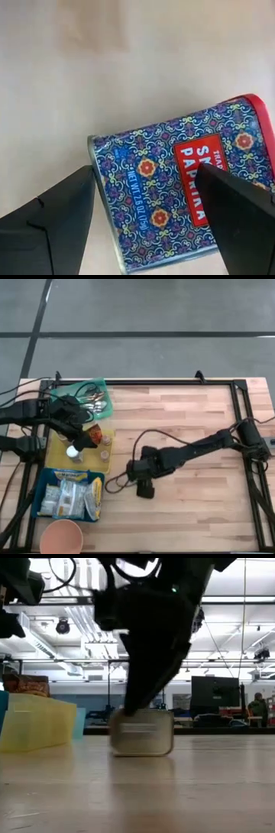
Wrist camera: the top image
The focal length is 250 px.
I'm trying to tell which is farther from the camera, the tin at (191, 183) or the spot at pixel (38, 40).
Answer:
Probably the spot at pixel (38, 40).
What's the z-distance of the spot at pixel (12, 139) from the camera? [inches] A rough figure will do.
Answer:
That's 5 inches.
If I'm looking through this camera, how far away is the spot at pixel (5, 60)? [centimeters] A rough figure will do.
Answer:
It's about 12 centimeters away.
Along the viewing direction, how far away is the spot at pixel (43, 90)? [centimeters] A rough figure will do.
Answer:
Approximately 12 centimeters.
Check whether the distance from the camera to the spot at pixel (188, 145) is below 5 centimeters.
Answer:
no
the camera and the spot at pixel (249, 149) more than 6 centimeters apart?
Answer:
yes
